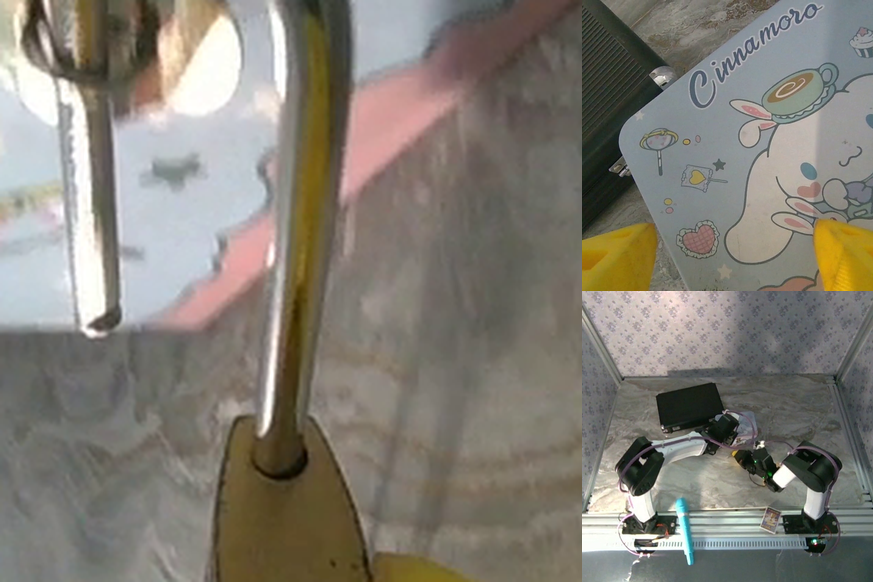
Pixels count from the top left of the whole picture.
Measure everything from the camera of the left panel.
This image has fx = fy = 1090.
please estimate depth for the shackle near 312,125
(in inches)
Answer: 2.7 in.
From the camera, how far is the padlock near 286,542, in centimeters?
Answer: 8.9 cm.
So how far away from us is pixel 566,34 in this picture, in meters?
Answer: 0.096 m.
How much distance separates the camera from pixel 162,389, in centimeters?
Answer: 17.8 cm.
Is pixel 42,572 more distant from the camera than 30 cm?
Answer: No.
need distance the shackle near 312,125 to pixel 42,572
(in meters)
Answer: 0.188 m.
